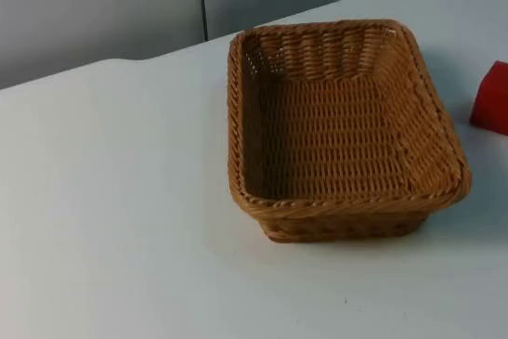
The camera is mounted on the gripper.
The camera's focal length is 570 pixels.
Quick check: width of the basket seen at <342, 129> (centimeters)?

20.2 centimeters.

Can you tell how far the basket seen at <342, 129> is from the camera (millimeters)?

609 millimeters.

